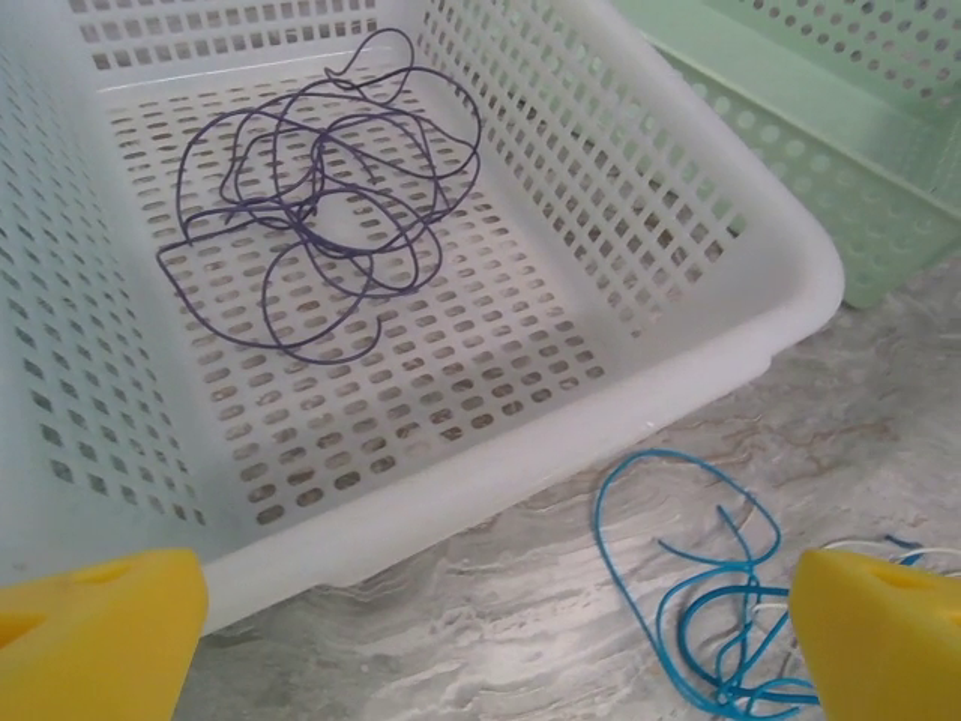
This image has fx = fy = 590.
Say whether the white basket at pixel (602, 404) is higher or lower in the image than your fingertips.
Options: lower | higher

higher

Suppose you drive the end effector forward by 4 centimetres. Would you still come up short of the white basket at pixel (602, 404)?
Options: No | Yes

Yes

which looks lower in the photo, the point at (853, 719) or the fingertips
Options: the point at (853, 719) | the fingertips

the point at (853, 719)

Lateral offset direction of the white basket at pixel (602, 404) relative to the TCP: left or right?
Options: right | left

right

